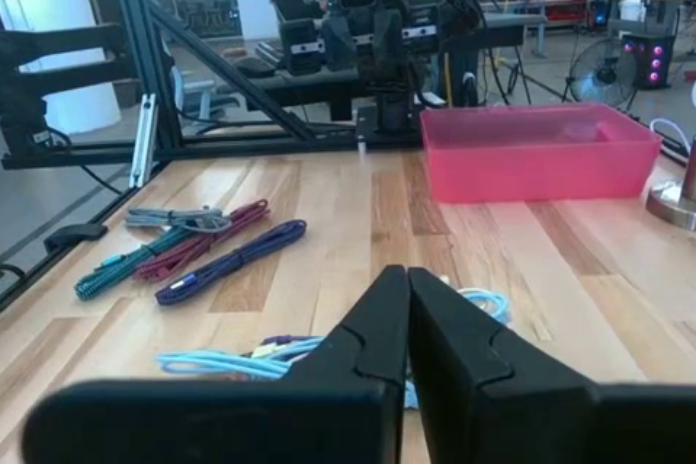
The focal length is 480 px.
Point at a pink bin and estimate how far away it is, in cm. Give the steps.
Pixel: (567, 150)
Opposite edges: (427, 156), (658, 148)
Apparent size = sqrt((658 - 427)^2 + (156 - 148)^2) = 231 px
Real size ≈ 24.0 cm
Distance = focal length * real size / apparent size = 480 * 24.0 / 231 = 49.9 cm
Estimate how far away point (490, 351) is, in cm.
6.7
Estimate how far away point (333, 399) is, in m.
0.035
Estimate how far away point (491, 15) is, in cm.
113.9
